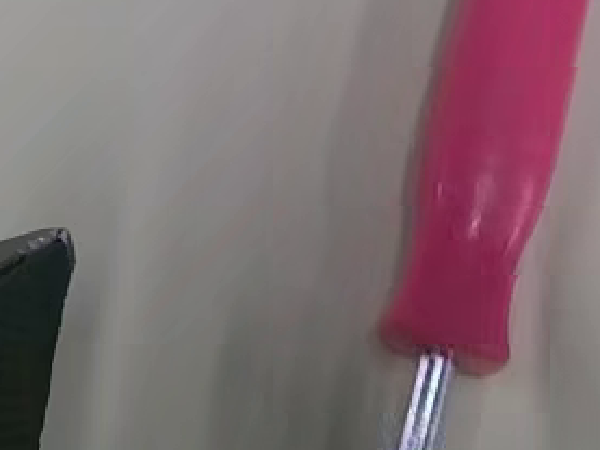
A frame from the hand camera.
what depth is pixel (165, 215) at
Give it in centimeters.
Answer: 13.2
Report the point-to-point distance between pixel (165, 215) and pixel (375, 399). Give it in centimeters.
Answer: 4.2
I want to know how far the screwdriver near (503, 109) is from the camera. Give it in centimeters.
Answer: 12.6
Please report the distance between the lens and pixel (499, 210). Give it in centimeters.
Answer: 12.2
How far into the scene is pixel (505, 252), counting from the camera (centimeters)?
Answer: 12.2
Estimate how far the screwdriver near (503, 109) lies from pixel (505, 252) in the physical scene. Give it in centimeters.
Answer: 2.1
